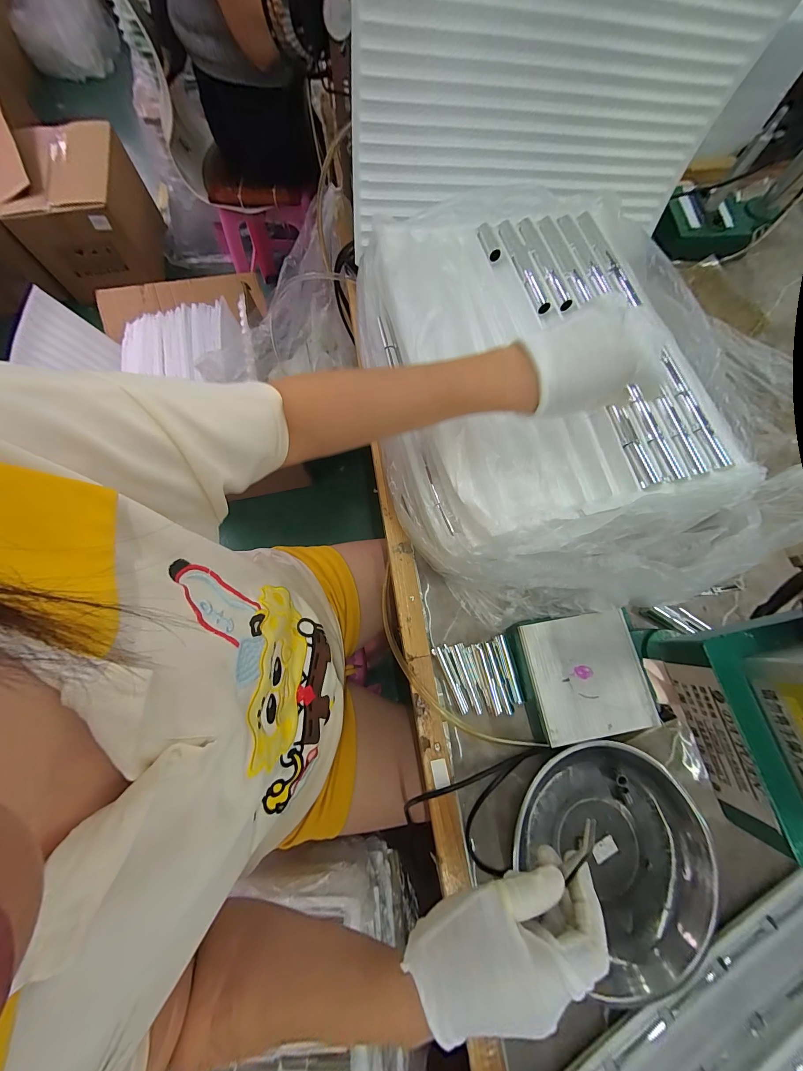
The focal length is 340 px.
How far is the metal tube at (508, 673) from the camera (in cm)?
39.8
